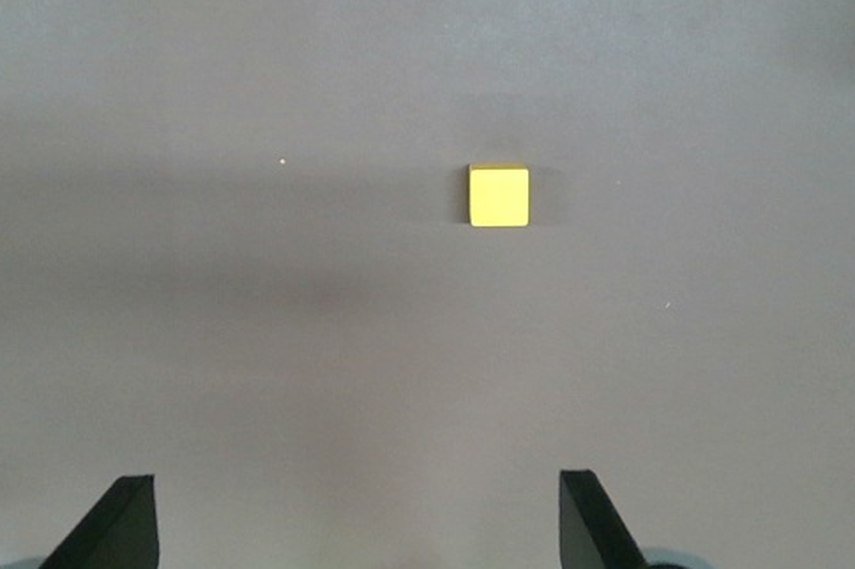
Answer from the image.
How should I move, left or right, to get my gripper in line with the yellow block? Answer: right
how far do I still have to push forward to be even with the yellow block
Report lengths in inches. Roughly is fine. Answer: about 17 inches
Looking at the wrist camera feed, what's the up/down separation between the yellow block and the gripper's pointing line in inches? Roughly is fine. Answer: up by 2 inches
